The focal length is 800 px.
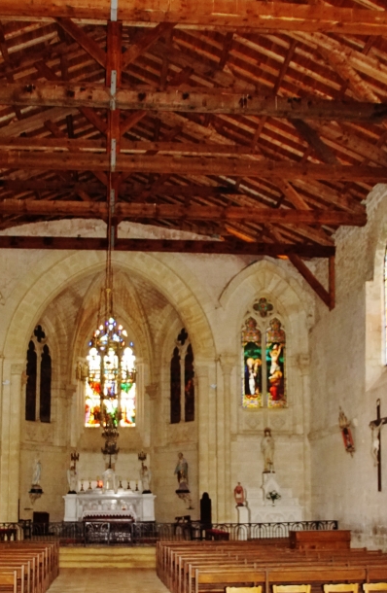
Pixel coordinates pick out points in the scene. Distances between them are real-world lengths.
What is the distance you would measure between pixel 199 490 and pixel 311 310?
6.23 metres

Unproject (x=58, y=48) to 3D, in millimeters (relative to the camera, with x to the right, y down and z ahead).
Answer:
(-2558, -4674, 15850)

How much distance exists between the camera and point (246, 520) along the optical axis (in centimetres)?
2239

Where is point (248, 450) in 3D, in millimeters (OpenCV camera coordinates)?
(1635, 4576, 23270)

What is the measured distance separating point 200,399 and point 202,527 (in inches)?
150

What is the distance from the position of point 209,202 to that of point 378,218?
6491mm

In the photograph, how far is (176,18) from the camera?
34.1 ft

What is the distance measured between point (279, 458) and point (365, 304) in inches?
286

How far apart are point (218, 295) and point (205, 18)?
14140 millimetres

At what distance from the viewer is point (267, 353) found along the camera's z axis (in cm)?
2440

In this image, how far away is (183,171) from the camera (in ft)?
52.7

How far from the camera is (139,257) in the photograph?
24.0 meters

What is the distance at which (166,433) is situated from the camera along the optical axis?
27.0 metres

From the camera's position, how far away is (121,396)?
28.1 metres

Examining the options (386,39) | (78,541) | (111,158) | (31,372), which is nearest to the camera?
(386,39)

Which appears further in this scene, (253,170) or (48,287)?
(48,287)

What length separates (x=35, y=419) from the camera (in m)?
26.4

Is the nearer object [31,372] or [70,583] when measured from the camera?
[70,583]

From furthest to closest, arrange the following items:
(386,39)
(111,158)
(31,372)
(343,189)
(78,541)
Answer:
(31,372) → (78,541) → (343,189) → (111,158) → (386,39)

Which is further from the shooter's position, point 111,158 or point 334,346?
point 334,346

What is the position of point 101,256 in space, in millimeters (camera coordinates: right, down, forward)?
(-2770, -1183, 24345)

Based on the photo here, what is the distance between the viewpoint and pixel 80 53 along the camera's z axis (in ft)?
54.1

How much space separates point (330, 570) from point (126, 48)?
11.0 meters
